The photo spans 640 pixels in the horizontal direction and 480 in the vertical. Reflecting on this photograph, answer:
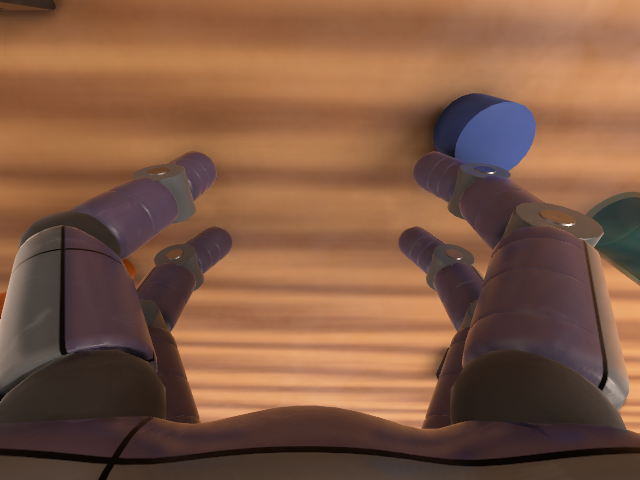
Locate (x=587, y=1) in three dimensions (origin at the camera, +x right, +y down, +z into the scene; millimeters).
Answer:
(120, -107, 122)

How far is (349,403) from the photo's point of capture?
0.336m

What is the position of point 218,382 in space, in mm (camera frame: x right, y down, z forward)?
(-114, 160, 307)

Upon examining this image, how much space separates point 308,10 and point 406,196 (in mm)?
111

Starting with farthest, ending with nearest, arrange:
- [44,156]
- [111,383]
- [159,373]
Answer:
[44,156], [159,373], [111,383]

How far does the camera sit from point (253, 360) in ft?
0.926

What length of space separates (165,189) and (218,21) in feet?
0.280

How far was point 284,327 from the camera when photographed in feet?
0.827

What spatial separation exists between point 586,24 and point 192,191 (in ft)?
0.647

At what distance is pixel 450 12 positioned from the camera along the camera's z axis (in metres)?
0.124

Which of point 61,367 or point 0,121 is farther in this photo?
point 0,121

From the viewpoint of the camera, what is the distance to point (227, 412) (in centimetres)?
34.8

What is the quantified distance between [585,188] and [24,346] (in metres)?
0.258

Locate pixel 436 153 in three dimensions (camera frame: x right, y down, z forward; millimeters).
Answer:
(57, -42, 132)

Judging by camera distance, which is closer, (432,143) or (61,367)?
(61,367)

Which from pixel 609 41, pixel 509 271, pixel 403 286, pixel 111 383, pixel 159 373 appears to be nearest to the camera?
pixel 111 383

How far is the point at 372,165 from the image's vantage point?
0.165 m

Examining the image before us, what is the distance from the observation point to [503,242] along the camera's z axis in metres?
0.078

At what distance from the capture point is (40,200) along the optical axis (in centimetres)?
17.7

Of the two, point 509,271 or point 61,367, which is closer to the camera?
point 61,367

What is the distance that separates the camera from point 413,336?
26.1 cm

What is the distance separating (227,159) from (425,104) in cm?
11.6

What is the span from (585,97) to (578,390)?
0.177 metres
